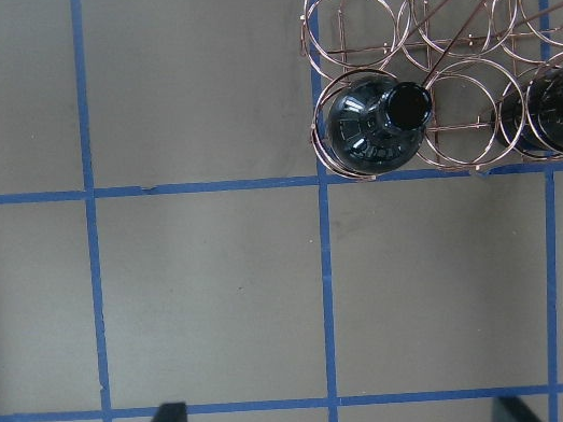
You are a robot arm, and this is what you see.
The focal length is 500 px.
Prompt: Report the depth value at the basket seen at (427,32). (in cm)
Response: 51.1cm.

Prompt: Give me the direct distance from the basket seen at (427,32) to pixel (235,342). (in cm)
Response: 38.4cm.

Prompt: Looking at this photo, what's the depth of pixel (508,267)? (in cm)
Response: 51.8cm.

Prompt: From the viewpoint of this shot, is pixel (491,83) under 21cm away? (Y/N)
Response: N.

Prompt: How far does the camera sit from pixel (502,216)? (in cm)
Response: 51.6cm.

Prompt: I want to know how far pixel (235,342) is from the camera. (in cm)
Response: 53.5cm.

